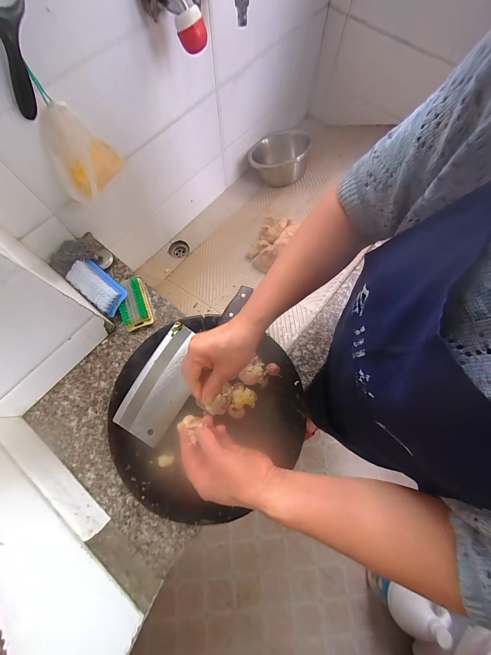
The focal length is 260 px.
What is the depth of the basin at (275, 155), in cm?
74.6
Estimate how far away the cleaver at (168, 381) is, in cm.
43.7
